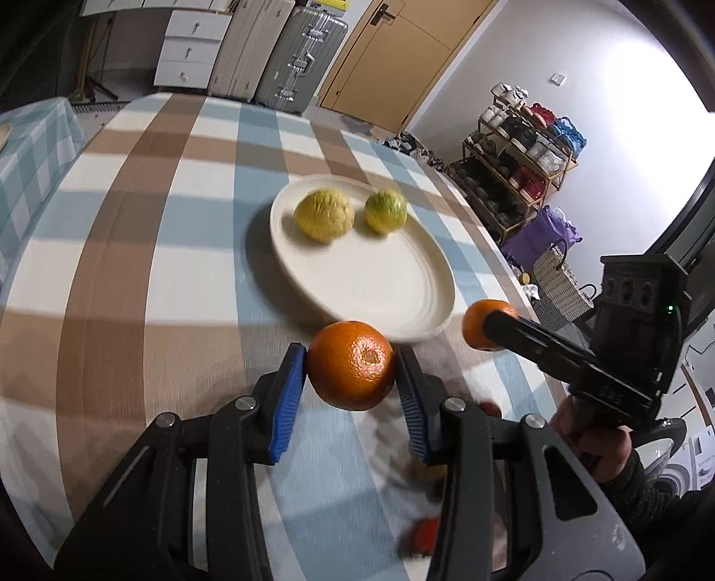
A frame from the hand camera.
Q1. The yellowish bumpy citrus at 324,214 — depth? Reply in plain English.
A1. The camera sees the yellowish bumpy citrus at 324,214 at a depth of 22.5 cm.

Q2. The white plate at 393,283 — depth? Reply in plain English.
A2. The camera sees the white plate at 393,283 at a depth of 27.0 cm.

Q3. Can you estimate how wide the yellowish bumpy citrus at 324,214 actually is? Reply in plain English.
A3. The real-world width of the yellowish bumpy citrus at 324,214 is close to 4.9 cm.

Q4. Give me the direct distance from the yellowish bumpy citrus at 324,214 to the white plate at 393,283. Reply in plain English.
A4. As the crow flies, the yellowish bumpy citrus at 324,214 to the white plate at 393,283 is 9.7 cm.

